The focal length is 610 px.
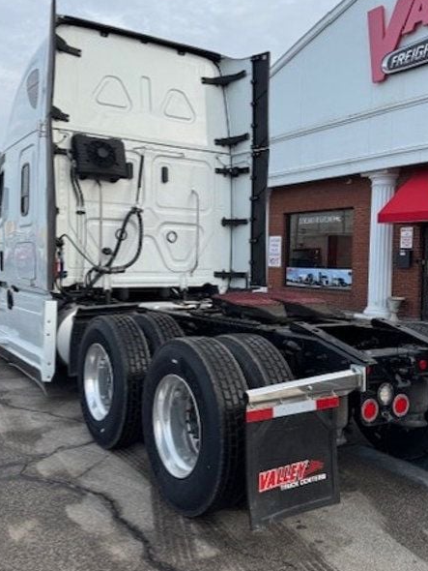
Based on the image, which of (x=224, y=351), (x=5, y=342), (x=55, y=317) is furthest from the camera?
(x=5, y=342)

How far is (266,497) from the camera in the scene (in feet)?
10.3

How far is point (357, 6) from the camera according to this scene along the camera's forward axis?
1403cm

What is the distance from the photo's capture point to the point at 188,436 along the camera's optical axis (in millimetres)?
4026

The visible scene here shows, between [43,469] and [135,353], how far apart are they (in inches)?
41.9

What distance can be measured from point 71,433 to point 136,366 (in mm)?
1194

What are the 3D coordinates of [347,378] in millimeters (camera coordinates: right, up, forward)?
(755, -527, 3426)

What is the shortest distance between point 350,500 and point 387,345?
116 centimetres

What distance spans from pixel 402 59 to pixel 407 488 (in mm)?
10882

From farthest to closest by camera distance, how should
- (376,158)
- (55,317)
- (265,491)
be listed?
(376,158), (55,317), (265,491)

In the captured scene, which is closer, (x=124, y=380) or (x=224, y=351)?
(x=224, y=351)

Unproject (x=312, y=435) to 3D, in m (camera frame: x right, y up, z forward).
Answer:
(0.53, -0.81, 3.29)

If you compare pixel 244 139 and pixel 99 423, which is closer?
pixel 99 423

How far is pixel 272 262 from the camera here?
17.4 metres

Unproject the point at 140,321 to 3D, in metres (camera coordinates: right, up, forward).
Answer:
(-0.60, -0.30, 5.07)

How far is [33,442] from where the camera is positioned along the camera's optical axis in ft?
16.9

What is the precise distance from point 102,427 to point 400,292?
33.0ft

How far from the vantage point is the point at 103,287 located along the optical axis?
643cm

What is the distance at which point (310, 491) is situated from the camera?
327 centimetres

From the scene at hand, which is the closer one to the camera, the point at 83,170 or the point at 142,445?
the point at 142,445

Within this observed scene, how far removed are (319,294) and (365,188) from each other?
3.11 meters

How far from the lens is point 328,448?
3.34 m

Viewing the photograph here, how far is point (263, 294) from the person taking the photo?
5.55 metres
